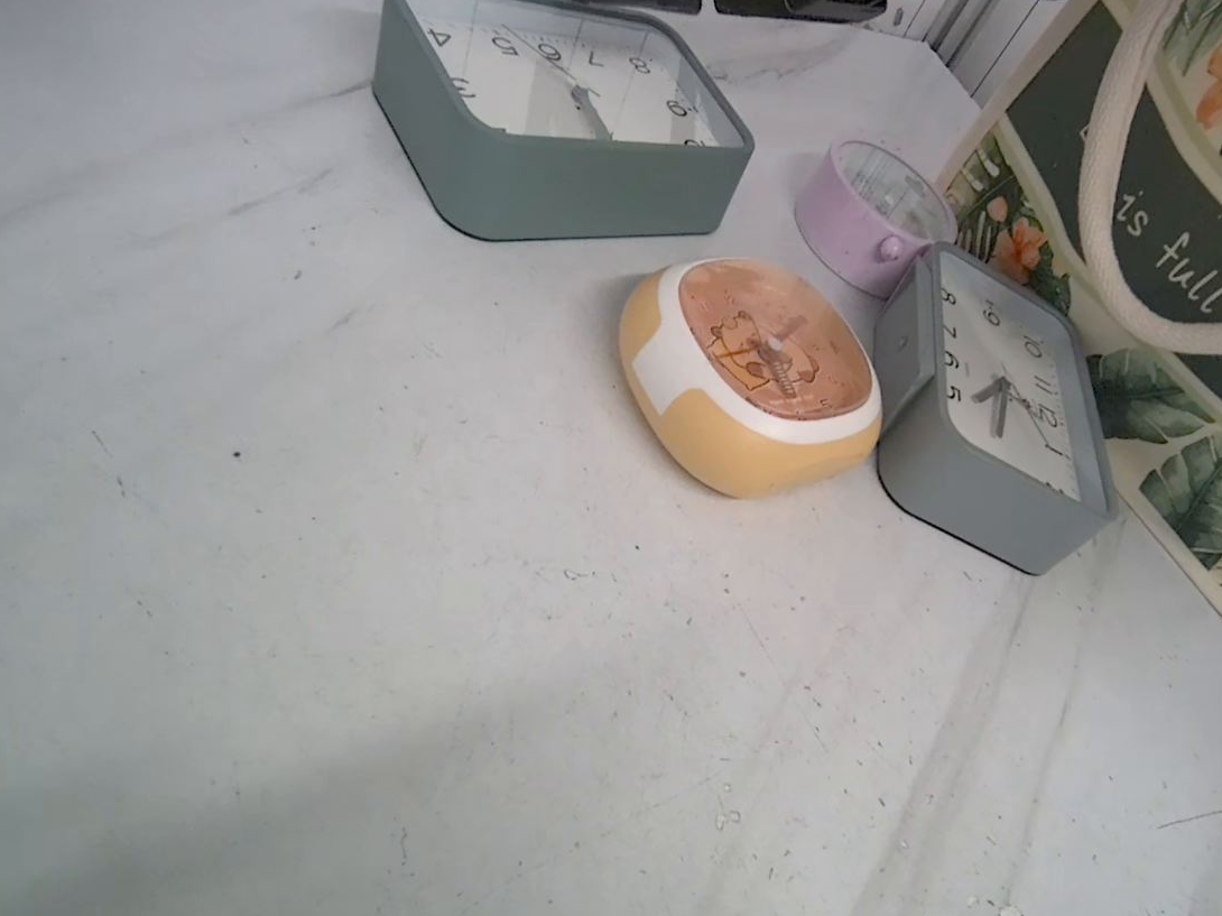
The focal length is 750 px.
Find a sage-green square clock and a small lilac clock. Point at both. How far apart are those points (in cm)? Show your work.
Sage-green square clock: pixel (566, 105), depth: about 31.6 cm
Small lilac clock: pixel (870, 200), depth: about 40.5 cm
Offset in the image plane: about 14.8 cm
Depth offset = 40.5 - 31.6 = 8.9 cm
Total distance = sqrt(offset in the image plane^2 + depth offset^2) = sqrt(14.8^2 + 8.9^2) = 17.3 cm
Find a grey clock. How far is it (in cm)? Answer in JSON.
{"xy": [991, 409], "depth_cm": 32.8}
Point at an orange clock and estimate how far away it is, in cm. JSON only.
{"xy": [753, 375], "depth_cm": 26.9}
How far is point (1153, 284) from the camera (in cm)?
35.9
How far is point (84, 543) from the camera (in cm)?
18.4
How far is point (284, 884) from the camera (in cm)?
16.7
